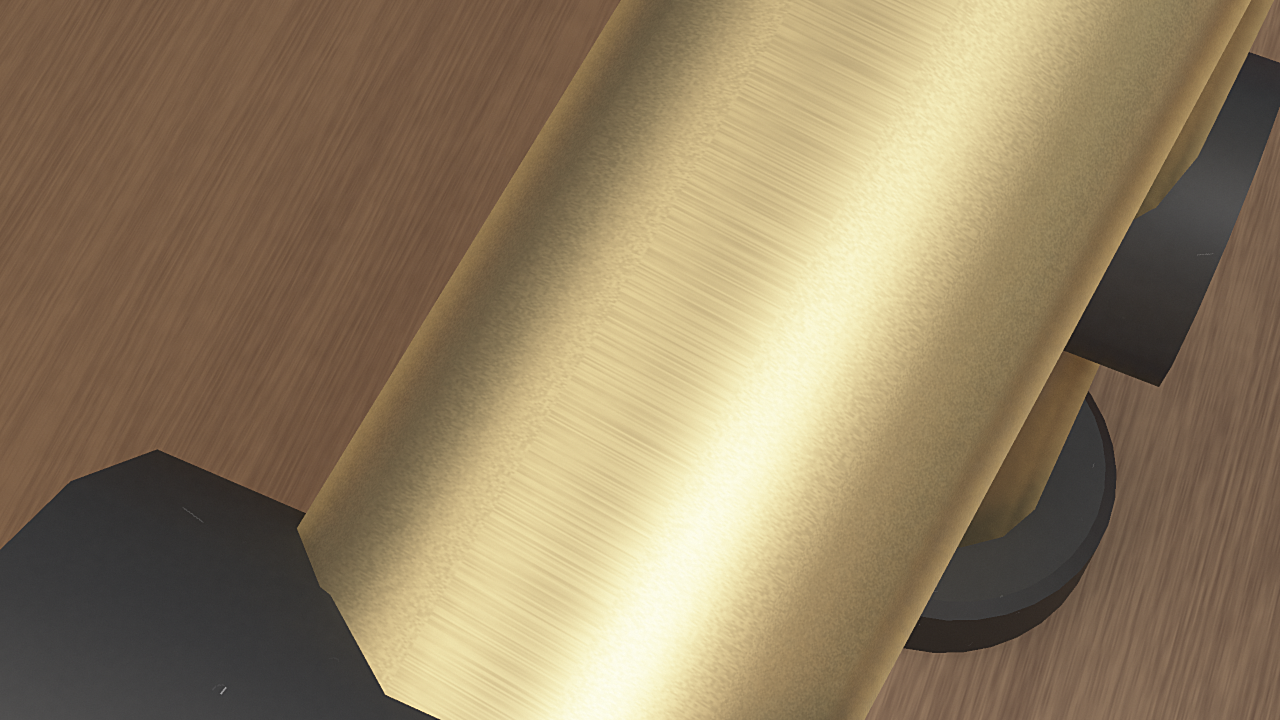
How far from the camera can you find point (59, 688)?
168 millimetres

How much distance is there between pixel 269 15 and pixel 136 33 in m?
0.117

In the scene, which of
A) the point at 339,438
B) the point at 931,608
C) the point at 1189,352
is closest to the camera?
the point at 931,608

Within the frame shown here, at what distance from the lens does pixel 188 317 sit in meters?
1.661

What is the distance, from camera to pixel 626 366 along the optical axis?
17.9 cm

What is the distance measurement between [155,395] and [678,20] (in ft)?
4.884

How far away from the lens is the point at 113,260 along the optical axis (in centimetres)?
168.5

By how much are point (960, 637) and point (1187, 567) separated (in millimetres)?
79

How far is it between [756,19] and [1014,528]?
1.331 feet

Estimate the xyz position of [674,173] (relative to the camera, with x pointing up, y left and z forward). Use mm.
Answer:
(17, -3, 184)

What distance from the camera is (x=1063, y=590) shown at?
0.578 metres

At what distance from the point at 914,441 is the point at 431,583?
0.045 metres

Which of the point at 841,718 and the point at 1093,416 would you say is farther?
the point at 1093,416

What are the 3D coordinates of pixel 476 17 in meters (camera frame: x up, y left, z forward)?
(0.303, 0.145, 1.803)

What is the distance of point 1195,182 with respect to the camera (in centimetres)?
40.8

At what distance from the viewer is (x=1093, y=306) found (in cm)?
42.3

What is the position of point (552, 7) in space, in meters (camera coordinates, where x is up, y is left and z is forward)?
(0.313, 0.078, 1.809)

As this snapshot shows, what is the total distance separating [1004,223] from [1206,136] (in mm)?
225

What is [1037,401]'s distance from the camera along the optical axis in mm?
493

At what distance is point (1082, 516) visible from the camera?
0.576 m

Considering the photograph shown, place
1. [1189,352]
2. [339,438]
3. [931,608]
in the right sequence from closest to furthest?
[931,608] < [1189,352] < [339,438]

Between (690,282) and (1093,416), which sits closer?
(690,282)

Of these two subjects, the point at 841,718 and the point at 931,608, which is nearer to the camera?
the point at 841,718
